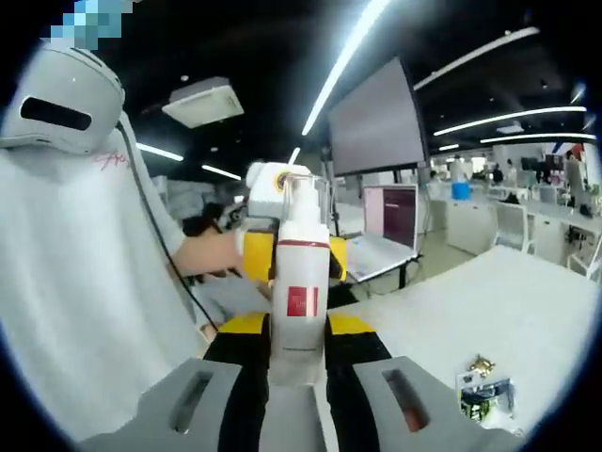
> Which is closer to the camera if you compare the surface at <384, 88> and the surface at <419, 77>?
Closer: the surface at <384, 88>
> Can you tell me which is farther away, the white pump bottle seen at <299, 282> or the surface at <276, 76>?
The surface at <276, 76> is deeper.
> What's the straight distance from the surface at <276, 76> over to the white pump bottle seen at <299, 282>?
Looks like 9.9 feet.
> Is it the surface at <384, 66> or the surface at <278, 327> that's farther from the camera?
That's the surface at <384, 66>.
